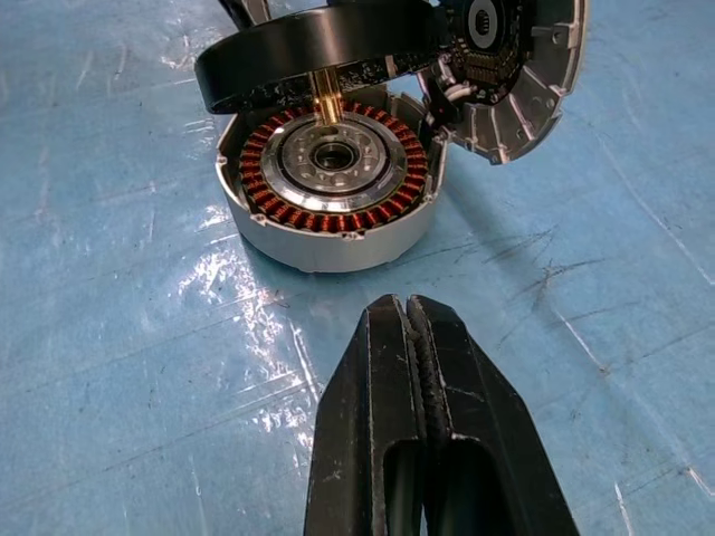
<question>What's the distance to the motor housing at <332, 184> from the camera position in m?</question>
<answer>Estimated at 0.171 m.</answer>
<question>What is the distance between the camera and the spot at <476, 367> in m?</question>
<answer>Somewhere near 0.071 m.</answer>
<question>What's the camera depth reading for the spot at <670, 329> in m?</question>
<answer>Approximately 0.176 m.</answer>
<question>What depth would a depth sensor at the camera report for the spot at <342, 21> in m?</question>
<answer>About 0.112 m from the camera.</answer>
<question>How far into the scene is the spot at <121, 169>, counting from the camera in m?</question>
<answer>0.216 m.</answer>
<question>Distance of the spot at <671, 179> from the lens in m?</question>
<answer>Estimated at 0.219 m.</answer>
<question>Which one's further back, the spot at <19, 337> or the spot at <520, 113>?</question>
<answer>Looks like the spot at <19, 337>.</answer>
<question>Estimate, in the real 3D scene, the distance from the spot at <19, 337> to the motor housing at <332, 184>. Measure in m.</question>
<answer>My estimate is 0.134 m.</answer>
